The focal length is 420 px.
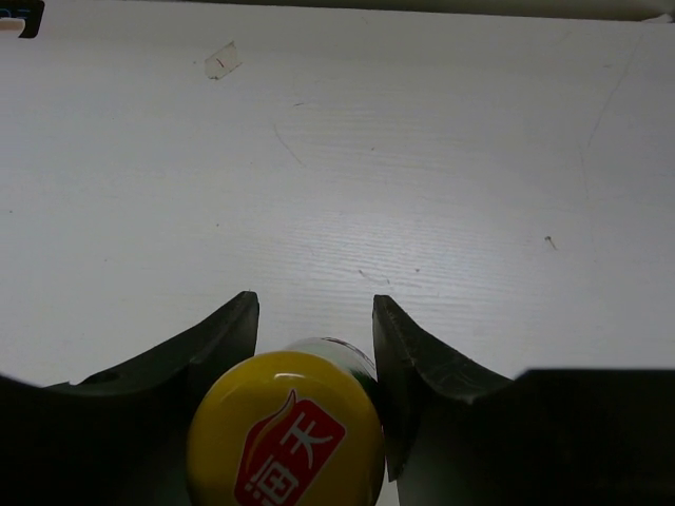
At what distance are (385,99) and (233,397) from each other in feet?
0.856

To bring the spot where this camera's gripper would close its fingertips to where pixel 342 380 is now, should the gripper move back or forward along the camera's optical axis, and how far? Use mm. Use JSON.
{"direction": "back", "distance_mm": 68}

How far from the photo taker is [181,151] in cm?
29.6

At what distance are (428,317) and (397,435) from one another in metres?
0.178

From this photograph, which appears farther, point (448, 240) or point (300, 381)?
point (448, 240)

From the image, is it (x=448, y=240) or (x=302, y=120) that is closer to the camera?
(x=448, y=240)

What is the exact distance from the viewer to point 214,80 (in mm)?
305

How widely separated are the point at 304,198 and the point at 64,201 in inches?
6.84

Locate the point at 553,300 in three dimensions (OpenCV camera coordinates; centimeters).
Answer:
(14.1, 2.8, 26.0)

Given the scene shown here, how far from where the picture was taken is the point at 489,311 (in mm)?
261

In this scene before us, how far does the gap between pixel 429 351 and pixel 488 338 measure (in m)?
0.186

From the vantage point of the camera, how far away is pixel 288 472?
7.5 centimetres

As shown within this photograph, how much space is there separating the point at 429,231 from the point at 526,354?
0.097 m

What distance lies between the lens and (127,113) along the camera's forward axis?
12.02 inches

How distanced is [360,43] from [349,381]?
0.286 metres

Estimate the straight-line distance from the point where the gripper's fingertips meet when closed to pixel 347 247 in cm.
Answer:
12.9

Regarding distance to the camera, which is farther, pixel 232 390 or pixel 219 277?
pixel 219 277

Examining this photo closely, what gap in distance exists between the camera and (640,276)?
0.850 feet

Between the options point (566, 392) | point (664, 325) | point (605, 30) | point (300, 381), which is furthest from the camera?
point (605, 30)

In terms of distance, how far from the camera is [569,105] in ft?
0.928

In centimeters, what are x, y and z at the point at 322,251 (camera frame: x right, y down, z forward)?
(-0.5, -0.4, 27.6)

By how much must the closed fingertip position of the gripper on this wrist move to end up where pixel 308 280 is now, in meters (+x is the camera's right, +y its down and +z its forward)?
(-0.008, -0.001, 0.123)

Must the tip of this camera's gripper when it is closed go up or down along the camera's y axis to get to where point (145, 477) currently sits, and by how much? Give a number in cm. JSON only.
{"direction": "down", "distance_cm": 1.9}

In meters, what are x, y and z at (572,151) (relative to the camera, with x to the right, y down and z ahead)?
(0.164, -0.071, 0.277)

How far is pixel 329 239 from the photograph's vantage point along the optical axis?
27.7 centimetres

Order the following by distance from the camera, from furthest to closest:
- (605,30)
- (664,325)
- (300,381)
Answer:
(605,30) → (664,325) → (300,381)

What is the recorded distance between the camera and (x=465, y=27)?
29.9 centimetres
